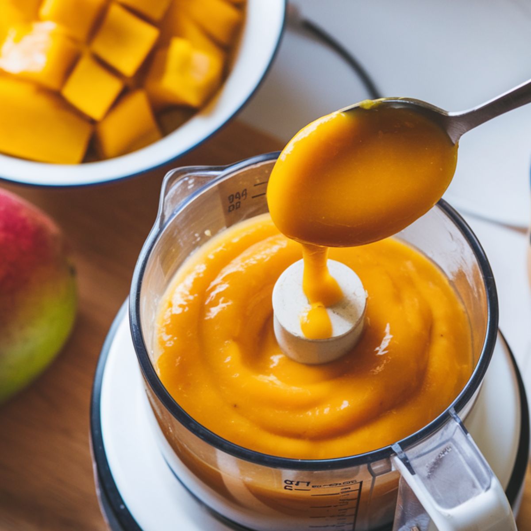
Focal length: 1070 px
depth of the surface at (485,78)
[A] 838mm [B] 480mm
B
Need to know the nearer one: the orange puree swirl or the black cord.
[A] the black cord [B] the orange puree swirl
B
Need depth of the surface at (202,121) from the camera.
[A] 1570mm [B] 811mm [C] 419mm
C
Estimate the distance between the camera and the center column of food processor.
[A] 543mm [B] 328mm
B
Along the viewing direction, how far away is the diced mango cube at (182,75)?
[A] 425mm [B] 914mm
A
